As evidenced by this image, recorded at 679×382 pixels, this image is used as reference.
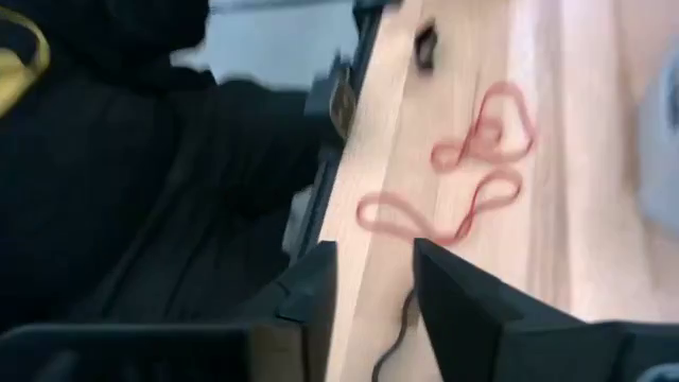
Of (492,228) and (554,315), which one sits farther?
(492,228)

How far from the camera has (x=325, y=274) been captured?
0.262 feet

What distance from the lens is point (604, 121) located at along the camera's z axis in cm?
27.0

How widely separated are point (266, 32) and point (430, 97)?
1760mm

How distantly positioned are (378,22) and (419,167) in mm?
204

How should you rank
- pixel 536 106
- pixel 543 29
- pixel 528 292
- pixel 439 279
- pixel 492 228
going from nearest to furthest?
pixel 439 279 < pixel 528 292 < pixel 492 228 < pixel 536 106 < pixel 543 29

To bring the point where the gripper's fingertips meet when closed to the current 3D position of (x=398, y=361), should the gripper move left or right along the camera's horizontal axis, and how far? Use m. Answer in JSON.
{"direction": "right", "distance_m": 0.029}

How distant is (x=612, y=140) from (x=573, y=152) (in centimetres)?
2.9

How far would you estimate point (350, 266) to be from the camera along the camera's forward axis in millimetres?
273

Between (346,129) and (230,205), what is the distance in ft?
1.002

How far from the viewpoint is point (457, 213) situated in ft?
0.881

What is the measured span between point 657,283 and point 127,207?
56.6 cm

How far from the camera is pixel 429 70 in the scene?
13.50 inches

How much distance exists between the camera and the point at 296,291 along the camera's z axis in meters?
0.070

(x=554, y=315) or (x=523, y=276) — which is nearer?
(x=554, y=315)

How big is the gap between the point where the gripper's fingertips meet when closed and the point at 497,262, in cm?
17.2

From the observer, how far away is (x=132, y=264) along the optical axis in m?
0.488

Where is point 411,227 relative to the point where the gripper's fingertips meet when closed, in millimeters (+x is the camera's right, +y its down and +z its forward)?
(45, 9, 165)

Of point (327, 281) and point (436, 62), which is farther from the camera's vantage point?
point (436, 62)

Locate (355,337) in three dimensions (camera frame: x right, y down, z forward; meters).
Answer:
(0.011, 0.105, 0.248)

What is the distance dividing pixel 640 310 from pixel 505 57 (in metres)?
0.233

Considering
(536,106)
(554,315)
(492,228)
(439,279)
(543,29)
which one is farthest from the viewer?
(543,29)

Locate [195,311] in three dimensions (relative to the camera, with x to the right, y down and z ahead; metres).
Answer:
(-0.201, 0.164, 0.474)

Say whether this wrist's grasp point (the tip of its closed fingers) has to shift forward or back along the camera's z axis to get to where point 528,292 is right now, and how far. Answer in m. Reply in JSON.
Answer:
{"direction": "forward", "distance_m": 0.122}

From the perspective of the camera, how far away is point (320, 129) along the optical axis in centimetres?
30.4

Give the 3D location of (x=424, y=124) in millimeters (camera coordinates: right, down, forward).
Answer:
(77, -62, 315)

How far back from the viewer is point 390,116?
0.329 m
